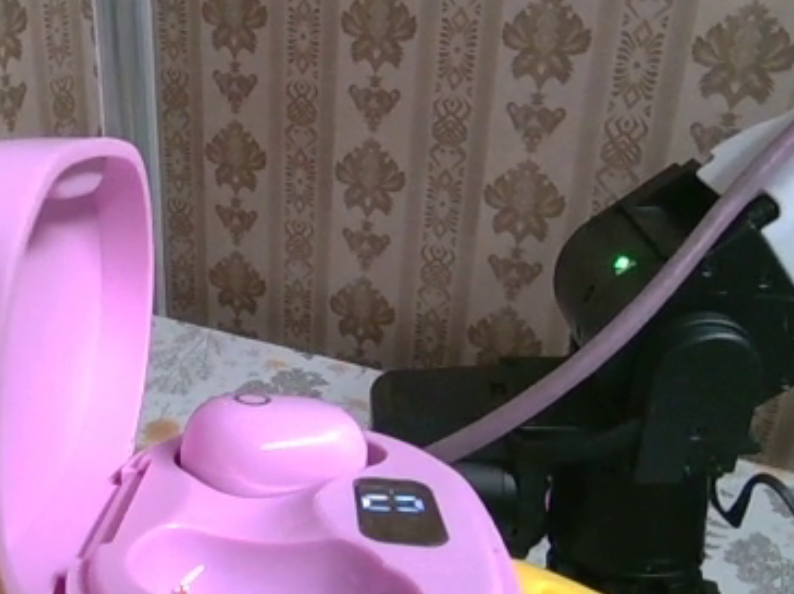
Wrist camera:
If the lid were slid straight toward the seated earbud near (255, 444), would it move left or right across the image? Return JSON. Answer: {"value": "right"}
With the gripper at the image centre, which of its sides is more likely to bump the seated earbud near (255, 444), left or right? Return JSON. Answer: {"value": "left"}
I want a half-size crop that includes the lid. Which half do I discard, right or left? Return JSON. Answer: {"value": "right"}
